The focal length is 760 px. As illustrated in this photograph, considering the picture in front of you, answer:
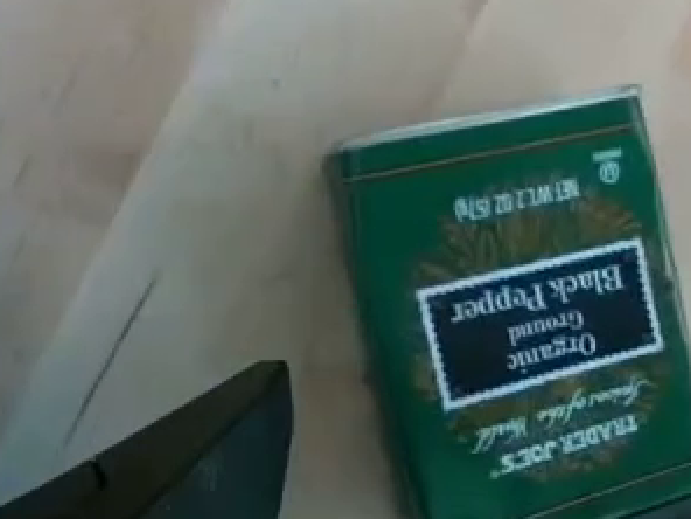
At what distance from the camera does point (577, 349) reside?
0.13 metres

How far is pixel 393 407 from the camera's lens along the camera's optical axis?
12.8 centimetres

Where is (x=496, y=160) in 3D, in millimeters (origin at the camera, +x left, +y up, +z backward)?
(-26, 17, -130)

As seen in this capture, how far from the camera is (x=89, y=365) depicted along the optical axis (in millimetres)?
151

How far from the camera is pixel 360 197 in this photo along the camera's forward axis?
0.13m

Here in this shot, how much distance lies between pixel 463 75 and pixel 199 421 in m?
0.10

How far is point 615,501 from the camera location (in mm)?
131

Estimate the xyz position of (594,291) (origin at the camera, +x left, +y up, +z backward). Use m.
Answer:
(-0.045, -0.006, -0.132)

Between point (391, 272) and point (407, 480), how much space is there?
0.117ft

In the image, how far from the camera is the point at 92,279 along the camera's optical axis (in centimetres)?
15.2

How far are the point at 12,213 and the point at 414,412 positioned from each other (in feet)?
0.27

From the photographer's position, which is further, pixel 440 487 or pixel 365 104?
pixel 365 104

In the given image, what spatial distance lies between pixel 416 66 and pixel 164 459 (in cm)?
10.7

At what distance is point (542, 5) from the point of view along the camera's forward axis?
16.4 centimetres

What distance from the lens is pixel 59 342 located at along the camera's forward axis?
0.15m

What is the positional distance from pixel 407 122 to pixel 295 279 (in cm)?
4.0

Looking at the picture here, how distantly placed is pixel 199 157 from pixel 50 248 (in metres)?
0.03

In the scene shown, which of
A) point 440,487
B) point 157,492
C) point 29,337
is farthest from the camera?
point 29,337

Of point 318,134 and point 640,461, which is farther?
point 318,134

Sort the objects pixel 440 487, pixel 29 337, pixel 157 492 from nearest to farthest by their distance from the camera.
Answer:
pixel 157 492, pixel 440 487, pixel 29 337

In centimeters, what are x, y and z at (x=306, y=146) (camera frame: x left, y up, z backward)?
(0.7, 2.3, -15.7)

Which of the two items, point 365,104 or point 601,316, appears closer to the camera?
point 601,316

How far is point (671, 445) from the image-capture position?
0.436 ft
